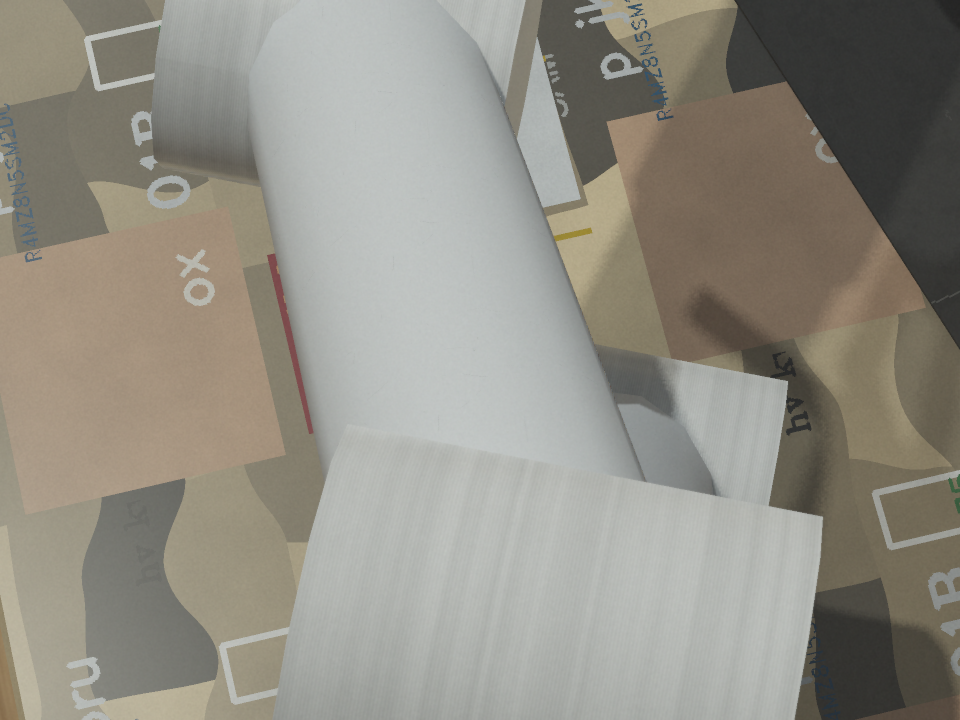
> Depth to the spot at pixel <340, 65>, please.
685 millimeters.
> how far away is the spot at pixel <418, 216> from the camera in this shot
622 millimeters.
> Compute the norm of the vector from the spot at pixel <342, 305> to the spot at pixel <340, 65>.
92 millimeters.
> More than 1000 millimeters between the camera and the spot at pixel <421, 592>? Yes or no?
No.
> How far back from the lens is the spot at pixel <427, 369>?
573 millimeters.
